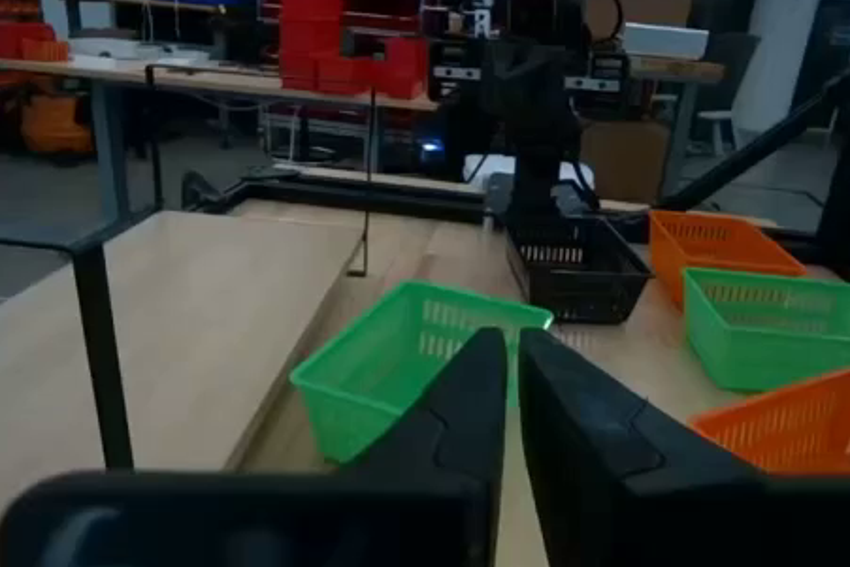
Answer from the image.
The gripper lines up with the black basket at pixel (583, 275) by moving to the right.
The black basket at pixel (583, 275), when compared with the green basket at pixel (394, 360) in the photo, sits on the right.
